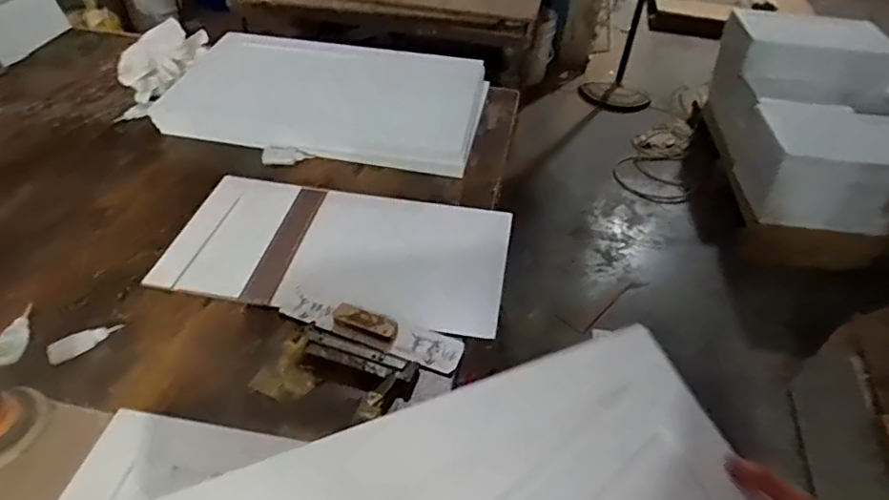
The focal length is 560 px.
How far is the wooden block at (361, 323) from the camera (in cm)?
82.4
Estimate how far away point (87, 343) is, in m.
0.798
